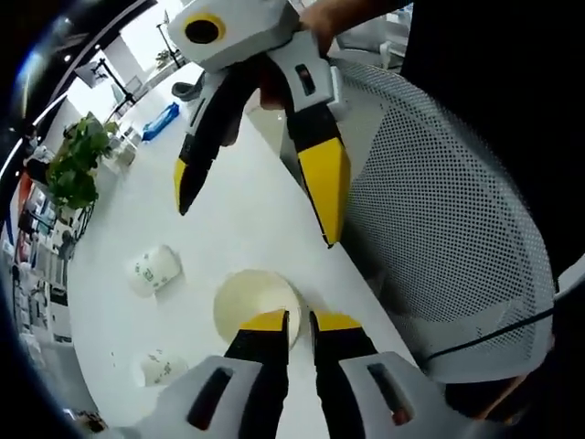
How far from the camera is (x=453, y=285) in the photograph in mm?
150

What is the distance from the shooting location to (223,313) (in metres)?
0.128

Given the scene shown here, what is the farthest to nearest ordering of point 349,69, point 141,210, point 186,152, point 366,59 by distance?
point 366,59
point 141,210
point 349,69
point 186,152

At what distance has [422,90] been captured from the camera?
0.119 meters

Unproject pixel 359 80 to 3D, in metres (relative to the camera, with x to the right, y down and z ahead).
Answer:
(0.068, -0.150, 0.163)

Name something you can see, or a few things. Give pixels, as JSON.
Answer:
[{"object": "potted plant", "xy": [73, 169]}, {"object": "grey mesh chair", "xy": [439, 201]}]

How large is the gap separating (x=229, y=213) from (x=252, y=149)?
5.26 inches

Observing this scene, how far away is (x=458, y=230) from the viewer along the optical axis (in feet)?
0.461

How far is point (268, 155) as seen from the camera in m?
0.326

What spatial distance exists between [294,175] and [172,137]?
429mm

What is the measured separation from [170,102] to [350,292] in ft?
3.231

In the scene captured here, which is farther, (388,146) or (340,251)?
(340,251)

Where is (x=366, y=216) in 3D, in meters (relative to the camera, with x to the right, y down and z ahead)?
(0.101, -0.003, 0.271)

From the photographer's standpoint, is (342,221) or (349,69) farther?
(349,69)

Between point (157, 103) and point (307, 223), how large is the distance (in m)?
1.099

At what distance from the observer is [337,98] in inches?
3.28

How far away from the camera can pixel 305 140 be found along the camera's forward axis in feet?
0.292

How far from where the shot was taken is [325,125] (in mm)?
85
